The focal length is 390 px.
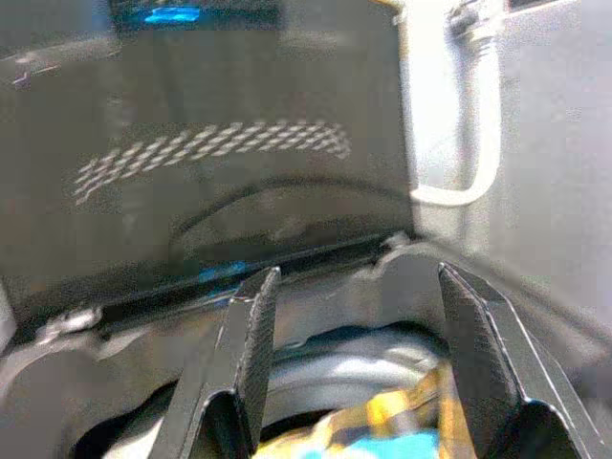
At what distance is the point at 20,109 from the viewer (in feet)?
1.06

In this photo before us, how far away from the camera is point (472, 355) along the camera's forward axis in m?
0.09

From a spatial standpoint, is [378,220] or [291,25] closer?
[291,25]

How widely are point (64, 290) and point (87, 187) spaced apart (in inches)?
4.08

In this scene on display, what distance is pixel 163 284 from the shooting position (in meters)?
0.40

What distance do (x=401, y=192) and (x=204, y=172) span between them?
227mm

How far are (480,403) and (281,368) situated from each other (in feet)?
1.35

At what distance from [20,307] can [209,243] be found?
0.19 metres

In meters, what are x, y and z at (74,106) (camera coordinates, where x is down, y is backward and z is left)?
(-0.104, -0.332, 0.199)

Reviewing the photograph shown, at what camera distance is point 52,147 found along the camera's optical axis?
0.33 m

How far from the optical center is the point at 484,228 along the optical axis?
78.5 centimetres

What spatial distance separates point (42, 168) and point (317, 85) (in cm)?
26.3

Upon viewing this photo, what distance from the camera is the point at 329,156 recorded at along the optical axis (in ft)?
1.37

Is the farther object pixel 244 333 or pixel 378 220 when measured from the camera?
pixel 378 220

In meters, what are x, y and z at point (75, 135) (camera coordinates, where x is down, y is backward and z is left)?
(-0.080, -0.336, 0.201)

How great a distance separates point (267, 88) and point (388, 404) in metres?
0.36

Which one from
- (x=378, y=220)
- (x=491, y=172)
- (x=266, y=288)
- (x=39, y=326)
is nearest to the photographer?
(x=266, y=288)

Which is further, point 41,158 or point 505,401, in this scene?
point 41,158

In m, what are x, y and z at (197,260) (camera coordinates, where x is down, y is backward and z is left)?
(0.035, -0.403, 0.113)

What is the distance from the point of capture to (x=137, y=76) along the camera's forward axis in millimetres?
339

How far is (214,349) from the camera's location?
0.255ft

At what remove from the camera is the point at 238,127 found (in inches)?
14.83

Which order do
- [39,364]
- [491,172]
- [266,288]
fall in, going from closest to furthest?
[266,288] → [39,364] → [491,172]
